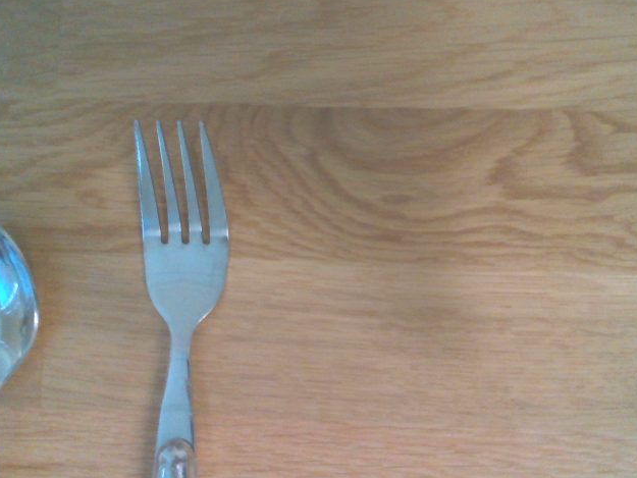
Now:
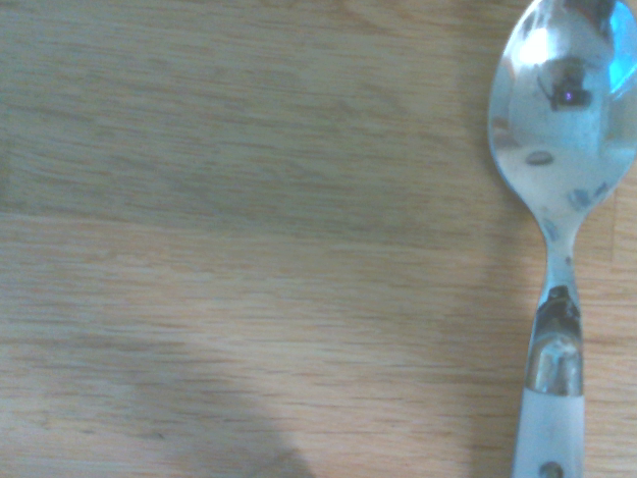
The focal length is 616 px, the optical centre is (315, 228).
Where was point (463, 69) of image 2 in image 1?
out of view
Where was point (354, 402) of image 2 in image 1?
out of view
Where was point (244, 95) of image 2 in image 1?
out of view
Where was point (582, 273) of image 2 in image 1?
[19, 417]
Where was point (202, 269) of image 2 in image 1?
out of view
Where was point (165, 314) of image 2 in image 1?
out of view
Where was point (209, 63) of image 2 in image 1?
out of view
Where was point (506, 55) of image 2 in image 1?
out of view
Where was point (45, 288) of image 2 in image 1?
out of view
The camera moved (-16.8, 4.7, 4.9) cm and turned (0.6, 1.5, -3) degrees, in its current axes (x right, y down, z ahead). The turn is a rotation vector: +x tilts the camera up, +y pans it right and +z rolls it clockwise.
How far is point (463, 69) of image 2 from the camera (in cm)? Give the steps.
In image 1: out of view, so can't triangulate
Depth by eye ≈ 15.1 cm
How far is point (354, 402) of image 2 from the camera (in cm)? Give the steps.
In image 1: out of view, so can't triangulate
Depth by eye ≈ 14.9 cm
